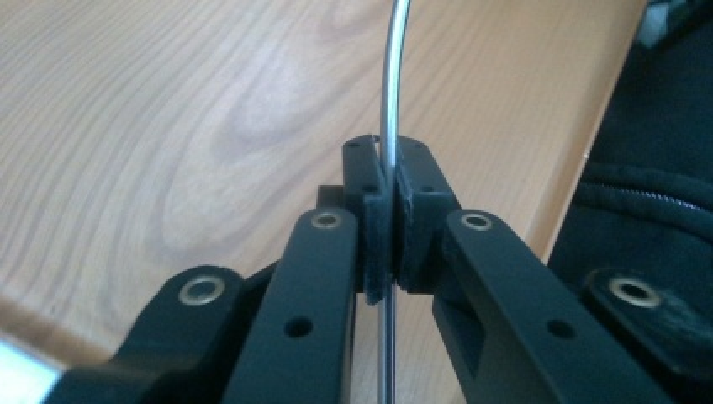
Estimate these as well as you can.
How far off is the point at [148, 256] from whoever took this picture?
13.8 centimeters
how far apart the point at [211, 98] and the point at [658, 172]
21.6 centimeters
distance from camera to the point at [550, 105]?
20.2 centimeters
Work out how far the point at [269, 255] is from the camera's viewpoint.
14.9 centimeters
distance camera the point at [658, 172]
18.0 centimeters
